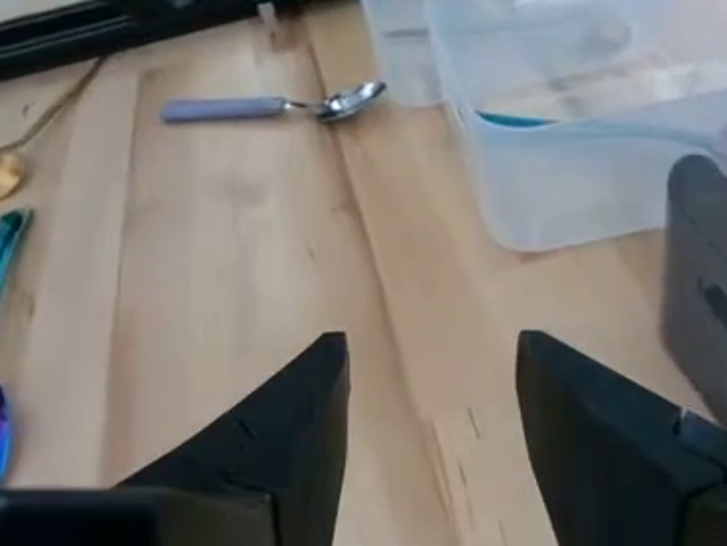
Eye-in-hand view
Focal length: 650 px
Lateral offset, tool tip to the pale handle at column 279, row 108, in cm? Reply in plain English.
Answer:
Measured left/right from the fingertips, the pale handle at column 279, row 108 sits 8.0 cm left.
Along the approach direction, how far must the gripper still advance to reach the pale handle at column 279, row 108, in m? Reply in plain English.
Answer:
Looking down the gripper's axis, the fingertips are behind the pale handle at column 279, row 108 by 0.340 m.
